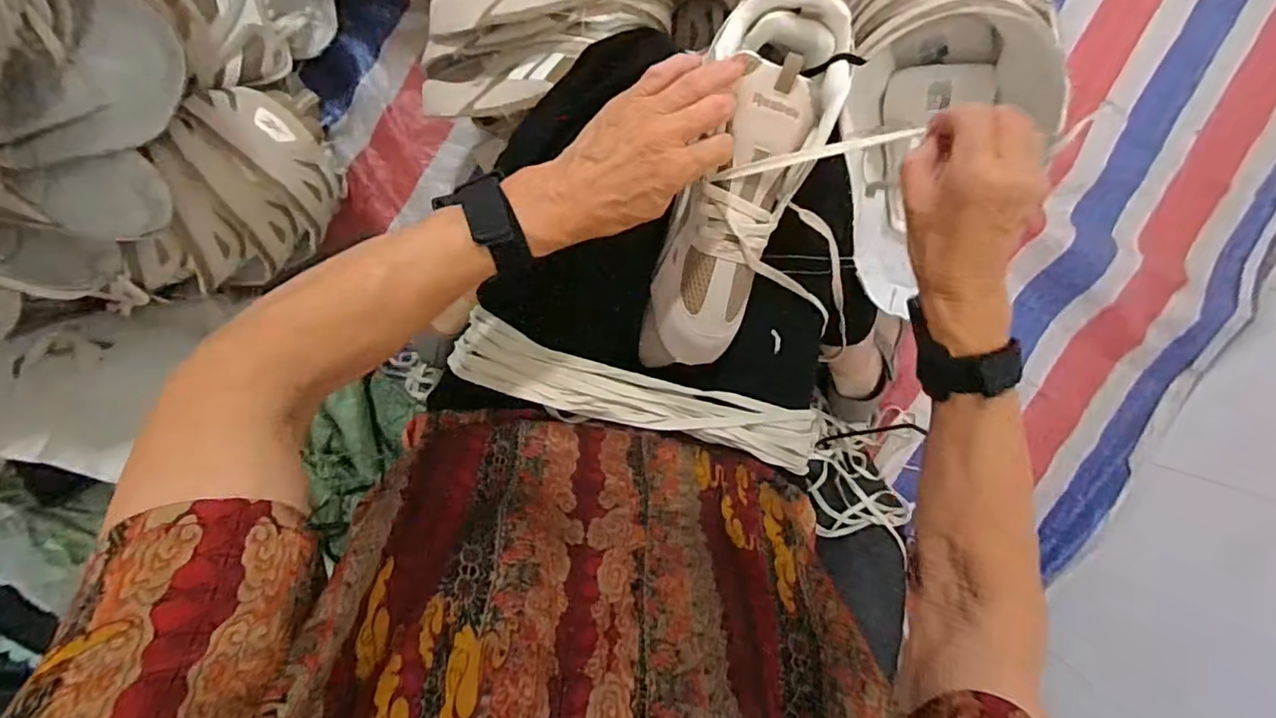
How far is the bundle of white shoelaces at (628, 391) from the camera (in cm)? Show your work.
Opposite edges: (458, 340), (814, 449)
Real size ≈ 29.3 cm
Size in pixels = √((814 − 458)² + (449 − 340)²) = 372 px
Focal length ≈ 580 px
Distance = focal length × real size ÷ size in pixels = 580 × 29.3 ÷ 372 = 45.7 cm
